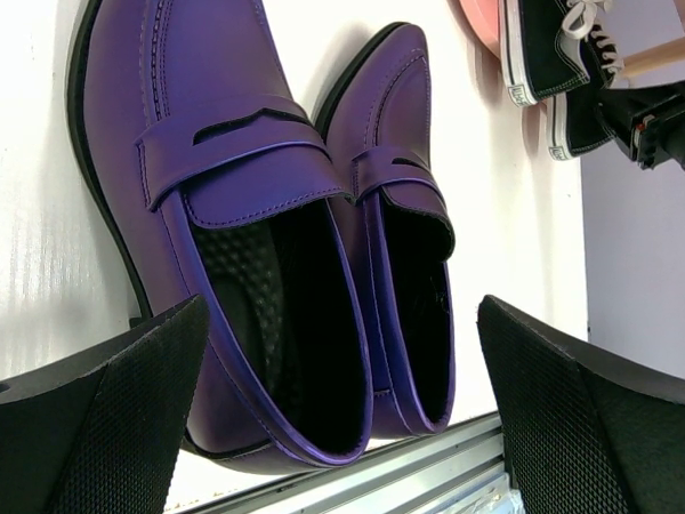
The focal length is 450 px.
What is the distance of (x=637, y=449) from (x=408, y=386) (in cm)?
15.7

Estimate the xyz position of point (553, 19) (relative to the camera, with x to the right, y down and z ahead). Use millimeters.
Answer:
(226, -254, 470)

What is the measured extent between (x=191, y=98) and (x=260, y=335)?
120 millimetres

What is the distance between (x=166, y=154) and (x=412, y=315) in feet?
0.606

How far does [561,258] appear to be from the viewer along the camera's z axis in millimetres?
646

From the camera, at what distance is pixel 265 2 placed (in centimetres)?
30.1

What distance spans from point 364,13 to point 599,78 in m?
0.328

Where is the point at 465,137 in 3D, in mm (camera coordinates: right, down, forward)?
(131, -128, 475)

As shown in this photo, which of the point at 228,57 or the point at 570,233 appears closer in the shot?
the point at 228,57

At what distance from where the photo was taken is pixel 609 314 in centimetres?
78.9

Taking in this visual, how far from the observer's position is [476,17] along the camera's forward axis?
0.464 meters

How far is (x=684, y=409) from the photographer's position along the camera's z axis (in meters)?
0.060

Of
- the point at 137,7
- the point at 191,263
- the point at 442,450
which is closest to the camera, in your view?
the point at 191,263

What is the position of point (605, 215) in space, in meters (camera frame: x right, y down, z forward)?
(0.481, -0.076, 0.801)

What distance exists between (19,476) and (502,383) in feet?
0.377

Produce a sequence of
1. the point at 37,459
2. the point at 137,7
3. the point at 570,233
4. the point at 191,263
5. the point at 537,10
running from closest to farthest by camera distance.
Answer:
1. the point at 37,459
2. the point at 191,263
3. the point at 137,7
4. the point at 537,10
5. the point at 570,233

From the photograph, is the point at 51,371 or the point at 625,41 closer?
the point at 51,371

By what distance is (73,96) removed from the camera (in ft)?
0.691

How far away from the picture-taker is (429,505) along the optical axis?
39.2 centimetres

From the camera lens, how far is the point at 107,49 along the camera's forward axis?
0.662 feet

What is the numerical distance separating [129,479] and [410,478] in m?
0.328

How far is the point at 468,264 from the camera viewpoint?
1.520 feet

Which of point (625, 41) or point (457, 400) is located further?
point (625, 41)
